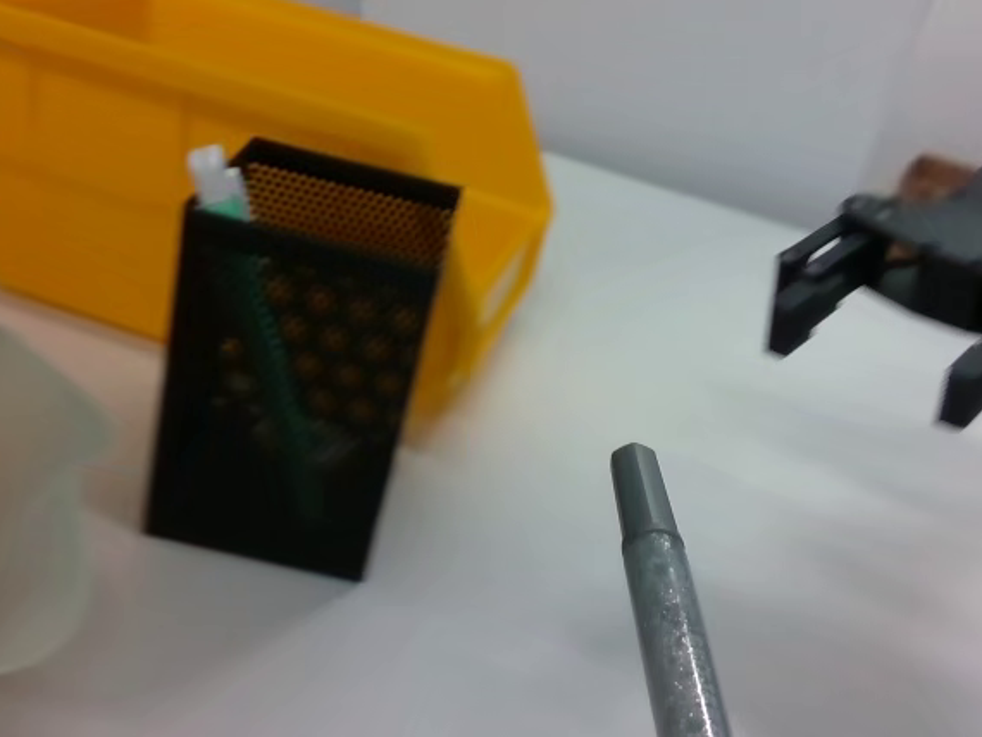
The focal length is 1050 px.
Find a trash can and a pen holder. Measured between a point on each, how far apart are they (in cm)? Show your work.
Trash can: pixel (128, 136), depth ~ 38.7 cm
Pen holder: pixel (300, 377), depth ~ 30.0 cm
Difference in the image plane ~ 11.4 cm
Depth difference = 38.7 - 30.0 = 8.7 cm
Total distance = sqrt(difference in the image plane**2 + depth difference**2) = sqrt(11.4**2 + 8.7**2) = 14.3 cm
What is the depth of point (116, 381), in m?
0.400
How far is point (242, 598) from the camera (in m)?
0.312
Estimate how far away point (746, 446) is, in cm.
46.0
